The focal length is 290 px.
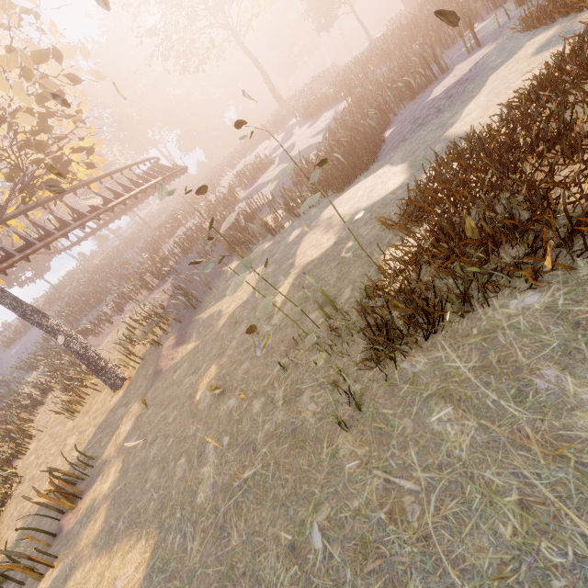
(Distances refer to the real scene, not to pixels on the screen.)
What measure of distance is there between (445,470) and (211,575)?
9.91ft

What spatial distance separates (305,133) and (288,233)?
15080 mm

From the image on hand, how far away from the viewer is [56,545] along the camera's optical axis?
727 cm

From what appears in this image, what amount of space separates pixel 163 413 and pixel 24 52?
10.6 metres

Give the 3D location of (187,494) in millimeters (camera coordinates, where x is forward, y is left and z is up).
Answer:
(4770, 1722, -3257)

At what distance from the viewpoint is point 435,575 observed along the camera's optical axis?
2.13 metres

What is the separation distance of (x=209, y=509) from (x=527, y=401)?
4.22 meters

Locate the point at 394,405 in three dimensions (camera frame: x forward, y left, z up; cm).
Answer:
(320, -110, -122)

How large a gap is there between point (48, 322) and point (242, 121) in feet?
42.7

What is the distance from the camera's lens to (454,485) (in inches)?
93.7

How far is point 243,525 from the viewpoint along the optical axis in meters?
3.58

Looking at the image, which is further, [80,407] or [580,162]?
[80,407]

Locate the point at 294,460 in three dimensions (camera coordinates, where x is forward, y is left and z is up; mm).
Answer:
(3686, -6, -2090)

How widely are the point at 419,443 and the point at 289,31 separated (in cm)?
6722

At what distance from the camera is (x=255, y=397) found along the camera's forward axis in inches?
206

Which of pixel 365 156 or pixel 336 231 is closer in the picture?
pixel 336 231

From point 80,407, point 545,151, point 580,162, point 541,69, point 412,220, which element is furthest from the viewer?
point 80,407

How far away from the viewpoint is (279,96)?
117ft

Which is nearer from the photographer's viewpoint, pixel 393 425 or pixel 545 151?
pixel 393 425

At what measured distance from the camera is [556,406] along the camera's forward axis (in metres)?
2.23

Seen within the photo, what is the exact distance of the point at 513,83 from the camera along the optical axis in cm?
680

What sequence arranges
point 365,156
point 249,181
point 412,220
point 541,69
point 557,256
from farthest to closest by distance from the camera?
point 249,181
point 365,156
point 541,69
point 412,220
point 557,256

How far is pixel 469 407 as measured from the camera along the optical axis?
2664 millimetres
